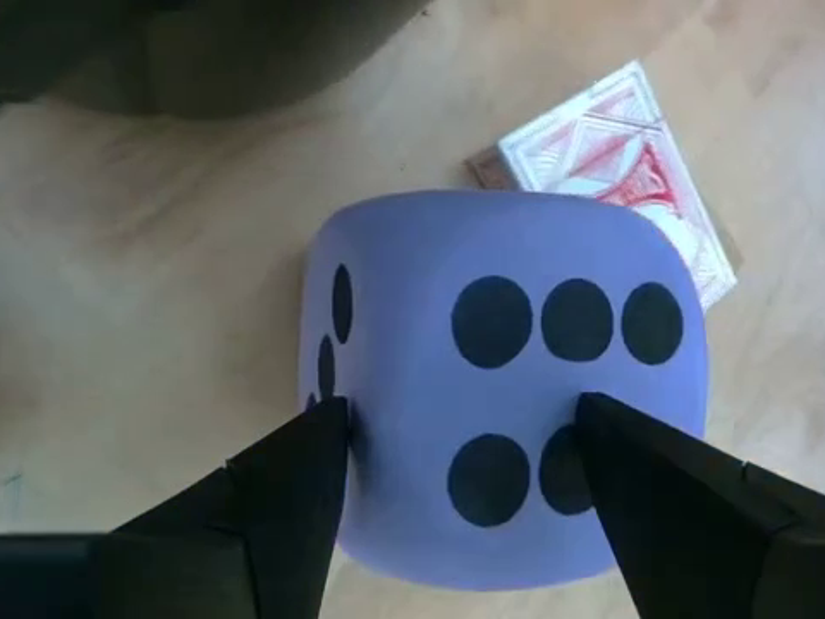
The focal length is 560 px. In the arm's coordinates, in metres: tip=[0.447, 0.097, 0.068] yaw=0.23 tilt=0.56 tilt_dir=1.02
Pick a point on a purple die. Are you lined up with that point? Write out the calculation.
Purple die: at (501, 301)
Spot straight below the gripper: (459, 412)
Offset right in the image ≈ 0.001 m
Offset up in the image ≈ 0.021 m
Image right, in the arm's axes = (cos(yaw), sin(yaw)) = (cos(0.23), sin(0.23)) = (0.974, 0.228)
Image up, in the arm's axes = (-sin(yaw), cos(yaw)) = (-0.228, 0.974)
Move = offset right × image right + offset up × image up = 0.001 × (0.974, 0.228) + 0.021 × (-0.228, 0.974) = (-0.004, 0.021) m
Goal = tip + move = (0.447, 0.097) + (-0.004, 0.021) = (0.443, 0.118) m
Distance to move = √((-0.004)² + 0.021²) = 0.021 m
Lined up (within 0.02 m)? 0.021 ≥ 0.02, so no
